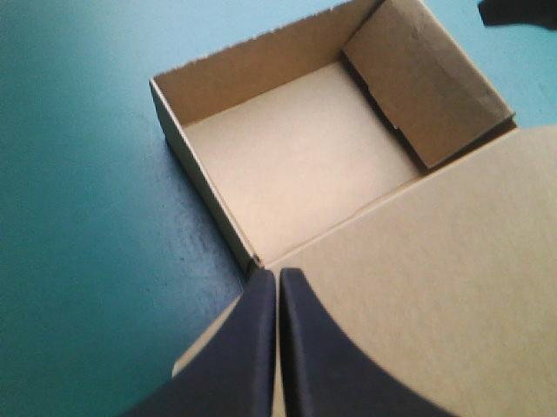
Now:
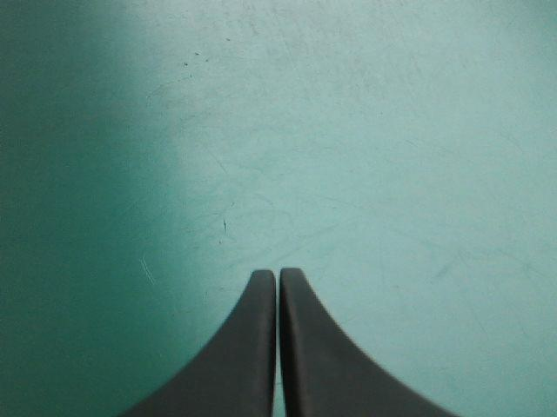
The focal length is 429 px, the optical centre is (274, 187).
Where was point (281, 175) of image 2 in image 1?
hidden
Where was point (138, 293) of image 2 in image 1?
out of view
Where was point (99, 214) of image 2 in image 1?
out of view
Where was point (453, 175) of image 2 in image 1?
hidden
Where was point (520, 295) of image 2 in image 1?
out of view
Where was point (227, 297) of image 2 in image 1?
out of view
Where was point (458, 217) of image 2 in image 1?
out of view
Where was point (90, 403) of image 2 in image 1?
out of view
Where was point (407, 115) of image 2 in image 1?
hidden
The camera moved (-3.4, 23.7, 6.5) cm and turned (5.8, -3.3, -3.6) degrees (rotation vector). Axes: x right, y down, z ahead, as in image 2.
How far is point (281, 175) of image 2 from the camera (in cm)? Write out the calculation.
Match in image 1: hidden, so can't triangulate
Estimated depth ≈ 30.2 cm
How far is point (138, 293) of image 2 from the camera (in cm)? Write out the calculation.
Match in image 1: out of view, so can't triangulate
Estimated depth ≈ 25.9 cm
